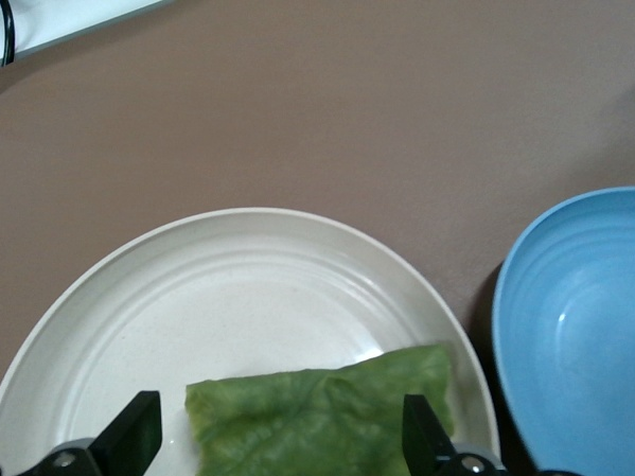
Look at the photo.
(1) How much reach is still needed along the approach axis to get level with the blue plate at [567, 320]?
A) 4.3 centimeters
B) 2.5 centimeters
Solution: A
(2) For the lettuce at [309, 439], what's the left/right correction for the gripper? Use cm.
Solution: Right: 1.0 centimeters
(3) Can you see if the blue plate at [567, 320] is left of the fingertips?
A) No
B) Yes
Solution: A
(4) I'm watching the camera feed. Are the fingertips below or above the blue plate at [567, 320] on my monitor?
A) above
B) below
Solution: B
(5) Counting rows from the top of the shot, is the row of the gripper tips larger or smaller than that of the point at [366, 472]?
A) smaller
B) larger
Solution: A
